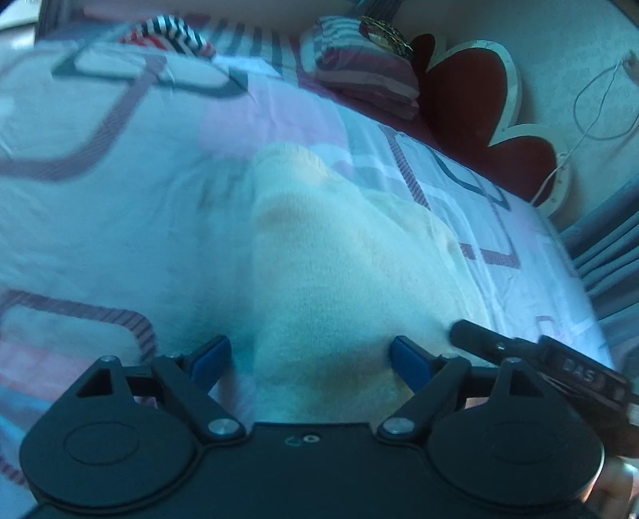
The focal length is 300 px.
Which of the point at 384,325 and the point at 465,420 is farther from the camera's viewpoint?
the point at 384,325

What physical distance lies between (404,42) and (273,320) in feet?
5.13

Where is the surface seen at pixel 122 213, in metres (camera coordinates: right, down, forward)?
(-0.122, -0.037, 0.160)

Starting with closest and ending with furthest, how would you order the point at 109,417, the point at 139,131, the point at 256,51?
1. the point at 109,417
2. the point at 139,131
3. the point at 256,51

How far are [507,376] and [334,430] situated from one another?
0.06 metres

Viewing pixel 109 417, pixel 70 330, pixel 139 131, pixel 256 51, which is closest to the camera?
pixel 109 417

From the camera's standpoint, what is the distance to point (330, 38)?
1.06 metres

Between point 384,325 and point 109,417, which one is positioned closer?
point 109,417

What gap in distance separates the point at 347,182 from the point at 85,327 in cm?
19.8

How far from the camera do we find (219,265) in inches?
6.87

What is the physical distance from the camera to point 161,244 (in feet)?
0.54

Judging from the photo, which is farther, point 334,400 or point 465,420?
point 334,400

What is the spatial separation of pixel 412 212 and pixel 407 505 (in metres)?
0.24

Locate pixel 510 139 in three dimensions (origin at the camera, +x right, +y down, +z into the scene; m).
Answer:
(0.765, -0.508, 0.882)

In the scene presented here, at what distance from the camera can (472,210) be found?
0.40m

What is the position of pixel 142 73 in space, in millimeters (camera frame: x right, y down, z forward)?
(-188, -217, 232)

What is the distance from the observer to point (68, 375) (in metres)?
0.10

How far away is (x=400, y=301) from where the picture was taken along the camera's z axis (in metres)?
0.16

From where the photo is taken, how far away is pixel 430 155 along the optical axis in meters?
0.44

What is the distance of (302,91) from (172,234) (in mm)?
292

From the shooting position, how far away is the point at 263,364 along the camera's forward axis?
125mm

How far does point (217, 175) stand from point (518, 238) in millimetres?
529

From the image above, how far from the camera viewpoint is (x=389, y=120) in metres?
1.14
